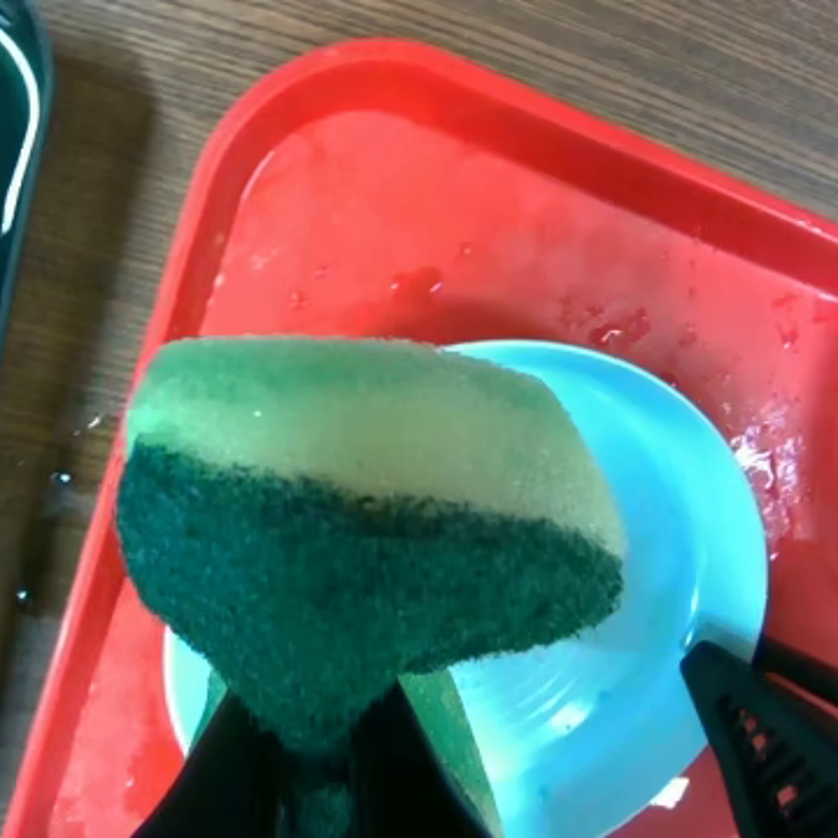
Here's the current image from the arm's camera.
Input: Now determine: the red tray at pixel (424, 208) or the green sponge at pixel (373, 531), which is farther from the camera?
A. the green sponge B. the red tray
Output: B
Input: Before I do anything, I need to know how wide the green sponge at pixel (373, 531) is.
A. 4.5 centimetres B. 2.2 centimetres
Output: A
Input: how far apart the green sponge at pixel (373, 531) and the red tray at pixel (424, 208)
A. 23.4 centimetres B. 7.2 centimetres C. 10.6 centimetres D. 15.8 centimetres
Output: D
